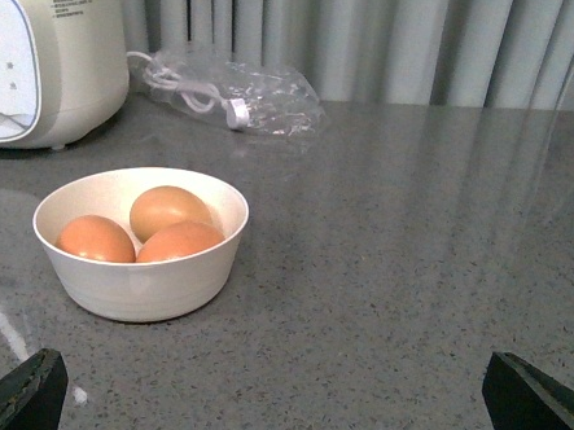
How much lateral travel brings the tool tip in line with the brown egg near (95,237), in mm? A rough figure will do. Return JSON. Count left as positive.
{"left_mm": 76}

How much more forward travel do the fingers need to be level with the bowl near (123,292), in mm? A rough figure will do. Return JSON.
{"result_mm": 134}

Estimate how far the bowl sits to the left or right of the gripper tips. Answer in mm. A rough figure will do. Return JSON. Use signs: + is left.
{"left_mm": 58}

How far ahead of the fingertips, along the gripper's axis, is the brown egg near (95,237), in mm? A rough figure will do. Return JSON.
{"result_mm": 162}

